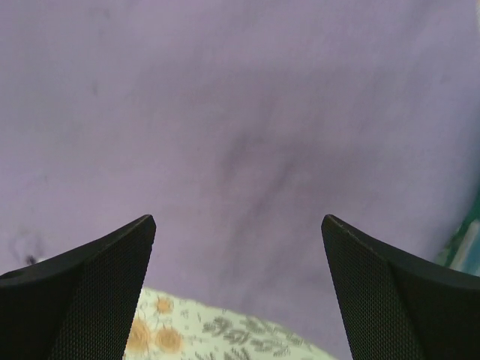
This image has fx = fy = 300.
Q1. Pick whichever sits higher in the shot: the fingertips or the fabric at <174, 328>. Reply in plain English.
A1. The fingertips are higher in the shot.

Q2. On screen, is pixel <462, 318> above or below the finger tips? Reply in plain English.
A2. In the photo, pixel <462, 318> is below the finger tips.

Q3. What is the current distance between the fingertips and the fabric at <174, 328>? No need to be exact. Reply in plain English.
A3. The straight-line distance between the gripper tips and the fabric at <174, 328> is 0.21 meters.

